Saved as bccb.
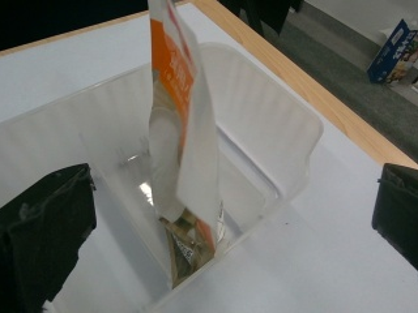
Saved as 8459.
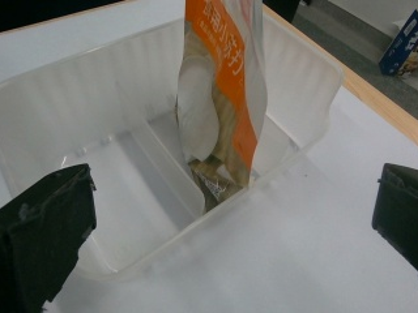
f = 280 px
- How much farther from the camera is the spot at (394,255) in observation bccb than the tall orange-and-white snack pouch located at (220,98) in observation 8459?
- 65 mm
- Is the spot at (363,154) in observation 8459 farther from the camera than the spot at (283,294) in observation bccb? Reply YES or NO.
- YES
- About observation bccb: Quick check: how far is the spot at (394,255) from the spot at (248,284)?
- approx. 136 mm
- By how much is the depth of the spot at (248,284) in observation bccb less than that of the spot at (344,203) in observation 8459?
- 34 mm
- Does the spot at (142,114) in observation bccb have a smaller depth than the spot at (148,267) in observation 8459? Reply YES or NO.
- NO
